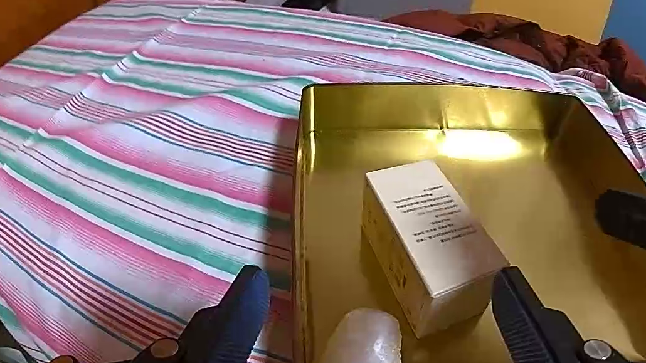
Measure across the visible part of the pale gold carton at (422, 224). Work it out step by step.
True span ≈ 10.4 cm
Edge pixels: (393, 167), (470, 317)
Span in the image = √((470 - 393)² + (317 - 167)²) = 169 px
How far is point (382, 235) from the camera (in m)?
0.233
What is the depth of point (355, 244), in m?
0.266
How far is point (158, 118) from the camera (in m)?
0.342
